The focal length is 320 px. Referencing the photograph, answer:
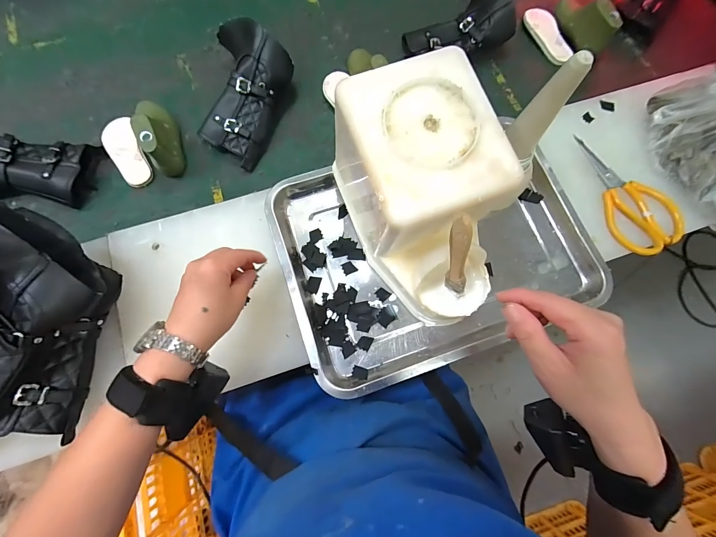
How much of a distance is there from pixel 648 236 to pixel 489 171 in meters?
0.333

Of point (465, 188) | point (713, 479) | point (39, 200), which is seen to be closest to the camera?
point (465, 188)

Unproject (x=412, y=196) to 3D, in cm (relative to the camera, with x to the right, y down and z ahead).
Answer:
(4.6, -6.0, 26.4)

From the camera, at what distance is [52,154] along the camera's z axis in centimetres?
47.3

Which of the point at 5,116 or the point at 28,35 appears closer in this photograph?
the point at 5,116

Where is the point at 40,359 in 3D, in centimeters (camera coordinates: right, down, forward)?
(-33.8, 9.8, 33.9)

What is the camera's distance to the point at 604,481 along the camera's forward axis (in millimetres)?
239

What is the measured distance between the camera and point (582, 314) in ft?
0.704

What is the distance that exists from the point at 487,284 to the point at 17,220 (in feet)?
1.654

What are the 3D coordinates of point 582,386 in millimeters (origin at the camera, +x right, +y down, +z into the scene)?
(152, 80, 215)

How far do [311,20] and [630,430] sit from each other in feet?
2.400

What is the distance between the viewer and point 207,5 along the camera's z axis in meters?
0.598

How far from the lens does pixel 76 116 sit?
0.518 meters

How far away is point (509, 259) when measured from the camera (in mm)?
423

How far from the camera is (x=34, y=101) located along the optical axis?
1.736 feet

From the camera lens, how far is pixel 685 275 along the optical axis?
137.4cm

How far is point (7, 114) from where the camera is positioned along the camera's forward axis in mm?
523

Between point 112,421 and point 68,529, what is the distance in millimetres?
67

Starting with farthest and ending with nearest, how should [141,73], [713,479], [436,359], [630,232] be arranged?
[713,479], [141,73], [630,232], [436,359]

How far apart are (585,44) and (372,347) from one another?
25.40 inches

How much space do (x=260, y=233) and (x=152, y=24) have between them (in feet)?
1.610

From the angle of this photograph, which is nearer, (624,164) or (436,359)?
(436,359)

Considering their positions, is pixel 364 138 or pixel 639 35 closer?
pixel 364 138
